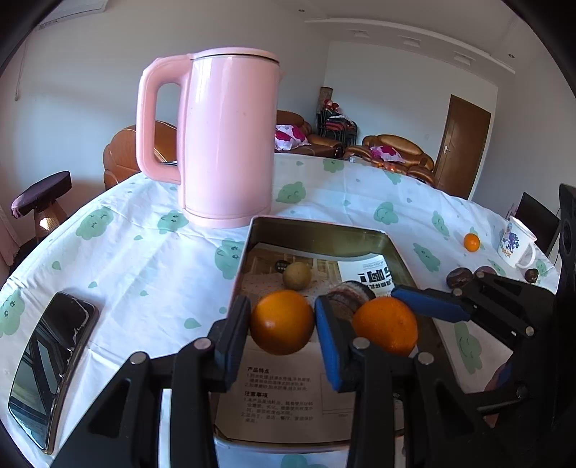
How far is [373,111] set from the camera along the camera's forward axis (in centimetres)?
344.4

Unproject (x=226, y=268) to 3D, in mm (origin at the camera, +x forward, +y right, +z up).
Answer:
(219, -57, -23)

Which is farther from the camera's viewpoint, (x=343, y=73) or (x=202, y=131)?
(x=343, y=73)

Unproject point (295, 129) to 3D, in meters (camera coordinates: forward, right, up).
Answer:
(2.831, 0.188, 1.664)

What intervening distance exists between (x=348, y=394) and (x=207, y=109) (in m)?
0.300

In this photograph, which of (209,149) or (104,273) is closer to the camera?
(104,273)

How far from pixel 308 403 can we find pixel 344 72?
5034 mm

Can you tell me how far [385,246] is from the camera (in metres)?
0.223

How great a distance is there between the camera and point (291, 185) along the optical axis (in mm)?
383

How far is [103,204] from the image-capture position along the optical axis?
0.800 ft

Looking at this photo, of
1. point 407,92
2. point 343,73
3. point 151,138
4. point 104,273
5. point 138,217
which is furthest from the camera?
point 343,73

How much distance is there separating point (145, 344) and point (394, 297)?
0.186 metres

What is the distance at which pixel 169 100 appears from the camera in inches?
68.49

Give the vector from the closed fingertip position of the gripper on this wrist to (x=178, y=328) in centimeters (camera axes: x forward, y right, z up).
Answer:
(2.3, -8.2, -3.1)

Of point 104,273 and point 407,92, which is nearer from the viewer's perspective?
point 104,273

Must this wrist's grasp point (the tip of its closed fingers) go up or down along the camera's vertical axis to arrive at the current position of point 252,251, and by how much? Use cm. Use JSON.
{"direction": "up", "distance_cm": 2.9}

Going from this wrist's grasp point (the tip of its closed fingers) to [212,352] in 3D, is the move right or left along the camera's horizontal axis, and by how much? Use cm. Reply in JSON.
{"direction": "left", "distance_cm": 2.6}

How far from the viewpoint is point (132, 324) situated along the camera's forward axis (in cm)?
14.5

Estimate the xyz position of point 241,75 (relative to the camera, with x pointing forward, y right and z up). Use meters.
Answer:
(0.186, -0.045, 0.189)

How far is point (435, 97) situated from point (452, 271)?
4.472 metres

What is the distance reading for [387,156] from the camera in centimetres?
293.4

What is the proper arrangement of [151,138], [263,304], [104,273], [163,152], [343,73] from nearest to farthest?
1. [263,304]
2. [104,273]
3. [151,138]
4. [163,152]
5. [343,73]

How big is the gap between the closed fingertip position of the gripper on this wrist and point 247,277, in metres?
0.086

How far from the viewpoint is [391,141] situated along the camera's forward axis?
3196 millimetres

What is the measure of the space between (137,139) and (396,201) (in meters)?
0.444

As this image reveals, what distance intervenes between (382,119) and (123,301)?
4.601m

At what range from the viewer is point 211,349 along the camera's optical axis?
2.92 inches
